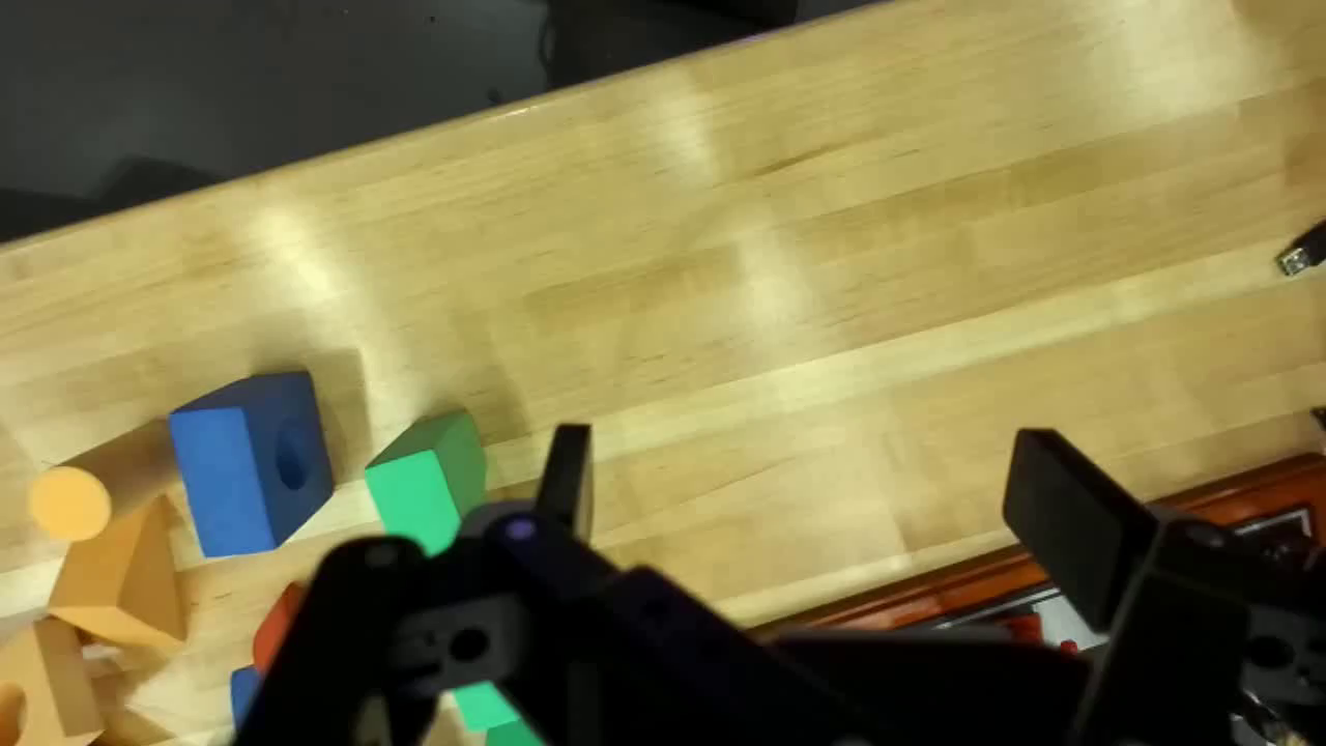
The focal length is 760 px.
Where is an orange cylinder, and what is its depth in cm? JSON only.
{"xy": [70, 504], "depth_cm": 36.1}
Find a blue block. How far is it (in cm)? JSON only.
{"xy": [238, 462], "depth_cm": 35.8}
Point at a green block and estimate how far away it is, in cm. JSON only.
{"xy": [415, 495], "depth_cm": 36.2}
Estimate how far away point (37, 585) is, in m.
0.446
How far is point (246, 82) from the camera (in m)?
1.358
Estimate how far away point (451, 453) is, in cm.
38.3
